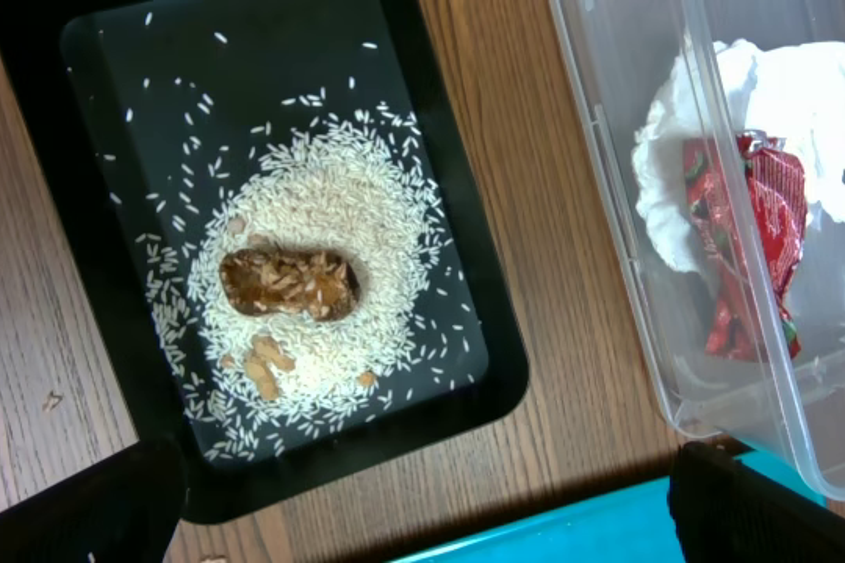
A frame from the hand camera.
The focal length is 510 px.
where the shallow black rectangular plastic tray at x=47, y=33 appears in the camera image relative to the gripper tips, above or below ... Above.
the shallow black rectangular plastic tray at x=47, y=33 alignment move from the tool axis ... Left 0.19 meters and up 0.07 meters.
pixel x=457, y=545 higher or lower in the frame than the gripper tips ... Lower.
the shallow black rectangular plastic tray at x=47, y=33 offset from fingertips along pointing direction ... 0.21 meters.
